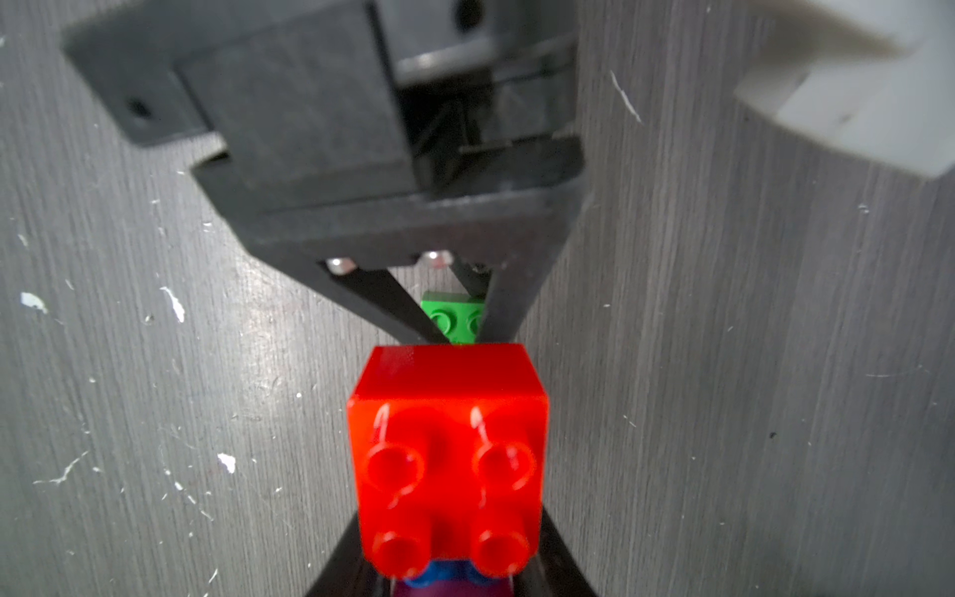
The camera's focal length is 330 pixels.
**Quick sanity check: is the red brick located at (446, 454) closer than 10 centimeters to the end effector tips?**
Yes.

